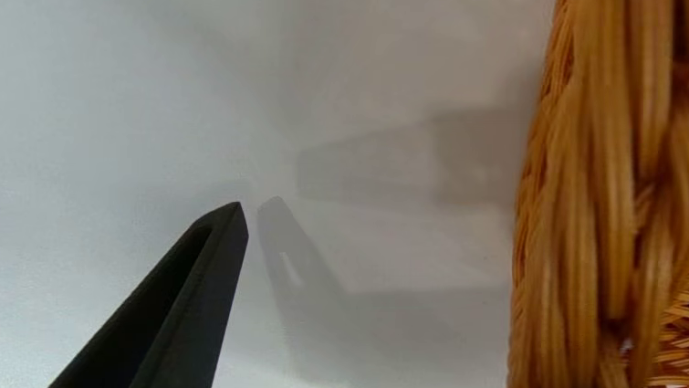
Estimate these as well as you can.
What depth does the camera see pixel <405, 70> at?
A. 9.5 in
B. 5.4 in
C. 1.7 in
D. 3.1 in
B.
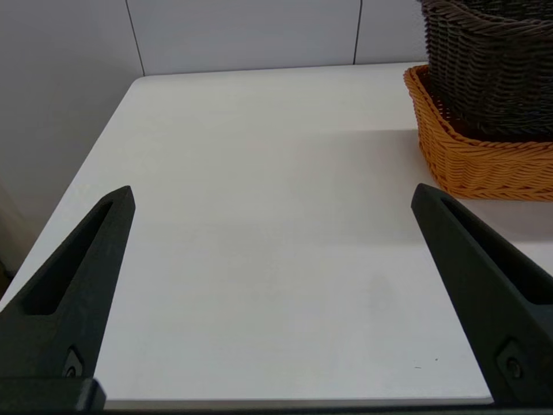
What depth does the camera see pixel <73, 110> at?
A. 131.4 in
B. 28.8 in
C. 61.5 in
B.
